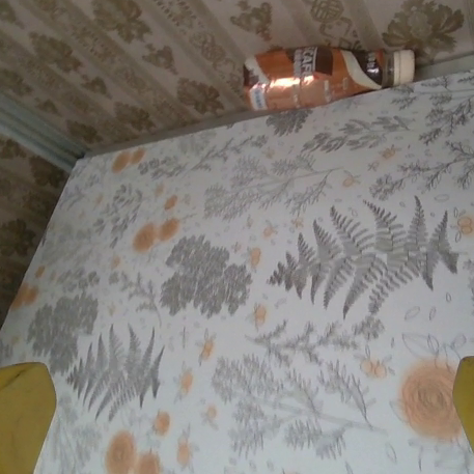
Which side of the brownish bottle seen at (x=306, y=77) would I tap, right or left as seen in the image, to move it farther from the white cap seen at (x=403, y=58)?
right
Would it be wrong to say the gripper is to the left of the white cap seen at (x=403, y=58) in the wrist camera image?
no
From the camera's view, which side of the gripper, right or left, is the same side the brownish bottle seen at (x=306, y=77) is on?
right
